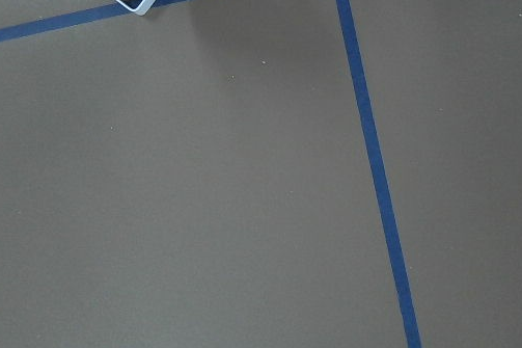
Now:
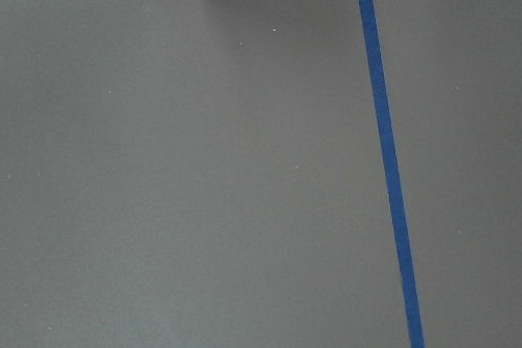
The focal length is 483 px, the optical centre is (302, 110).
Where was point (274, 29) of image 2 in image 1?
[263, 61]
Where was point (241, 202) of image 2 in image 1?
[238, 227]
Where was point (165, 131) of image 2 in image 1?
[164, 162]
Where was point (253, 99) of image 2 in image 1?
[246, 128]
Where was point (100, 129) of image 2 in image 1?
[102, 163]
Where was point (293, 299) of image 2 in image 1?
[292, 320]
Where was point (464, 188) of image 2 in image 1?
[452, 205]
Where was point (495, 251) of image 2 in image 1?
[486, 266]
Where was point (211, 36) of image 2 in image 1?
[204, 71]
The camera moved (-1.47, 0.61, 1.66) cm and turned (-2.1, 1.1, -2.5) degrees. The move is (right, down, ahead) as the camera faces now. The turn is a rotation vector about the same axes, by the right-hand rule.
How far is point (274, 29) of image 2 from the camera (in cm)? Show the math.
In image 1: (263, 61)
Lens distortion: small
Corrected for the turn = (263, 61) rotated by (2.1, -1.1, 2.5) degrees = (256, 41)
Parallax in x = 256 - 274 = -18 px
Pixels from centre = 256 - 302 = -46 px
Depth = (focal length · move right - pixels from centre · move ahead) / parallax = (483 · (-1.47) - (-46) · 1.66) / (-18) = (-710.01 - (-76.36)) / (-18) = -633.65 / (-18) = 35.2 cm
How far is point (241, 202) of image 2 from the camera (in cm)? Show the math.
In image 1: (238, 227)
Lens distortion: small
Corrected for the turn = (238, 227) rotated by (2.1, -1.1, 2.5) degrees = (224, 206)
Parallax in x = 224 - 241 = -17 px
Pixels from centre = 224 - 302 = -78 px
Depth = (focal length · move right - pixels from centre · move ahead) / parallax = (483 · (-1.47) - (-78) · 1.66) / (-17) = (-710.01 - (-129.48)) / (-17) = -580.53 / (-17) = 34.1 cm
